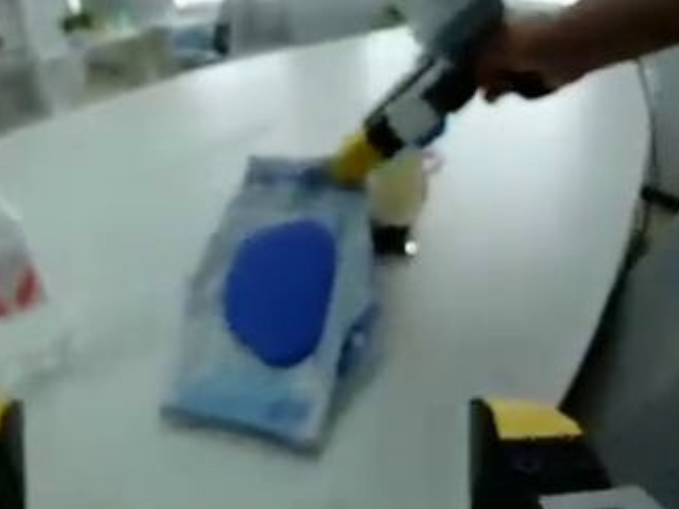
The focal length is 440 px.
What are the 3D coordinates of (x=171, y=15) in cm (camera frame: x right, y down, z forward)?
(-134.9, -204.0, 315.2)

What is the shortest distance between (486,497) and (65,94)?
10.930ft

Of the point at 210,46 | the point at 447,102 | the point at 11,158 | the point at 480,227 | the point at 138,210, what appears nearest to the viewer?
the point at 447,102

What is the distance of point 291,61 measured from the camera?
1.251 meters

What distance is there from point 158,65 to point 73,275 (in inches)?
126.39

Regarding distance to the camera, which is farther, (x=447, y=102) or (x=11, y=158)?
(x=11, y=158)

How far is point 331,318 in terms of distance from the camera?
0.958 feet

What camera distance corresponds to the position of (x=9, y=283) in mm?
227

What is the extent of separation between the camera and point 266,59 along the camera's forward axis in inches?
50.73

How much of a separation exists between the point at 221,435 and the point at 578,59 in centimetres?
35.2

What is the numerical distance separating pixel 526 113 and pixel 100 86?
414.2cm

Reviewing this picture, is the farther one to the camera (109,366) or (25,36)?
(25,36)

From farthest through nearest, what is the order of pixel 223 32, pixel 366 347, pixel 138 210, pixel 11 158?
pixel 223 32 > pixel 11 158 > pixel 138 210 > pixel 366 347

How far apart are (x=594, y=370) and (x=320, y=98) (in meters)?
0.740

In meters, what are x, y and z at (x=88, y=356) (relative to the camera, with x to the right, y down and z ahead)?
(-0.188, 0.082, 0.293)

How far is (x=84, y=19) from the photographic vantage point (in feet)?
9.160

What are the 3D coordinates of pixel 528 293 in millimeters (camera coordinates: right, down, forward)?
(165, 35, 357)

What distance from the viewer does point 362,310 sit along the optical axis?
295 mm

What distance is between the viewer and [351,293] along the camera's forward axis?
300 mm

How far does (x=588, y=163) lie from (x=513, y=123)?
18.0 centimetres

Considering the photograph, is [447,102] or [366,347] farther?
[366,347]

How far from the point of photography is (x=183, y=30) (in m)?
2.817

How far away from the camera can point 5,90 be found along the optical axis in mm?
1474
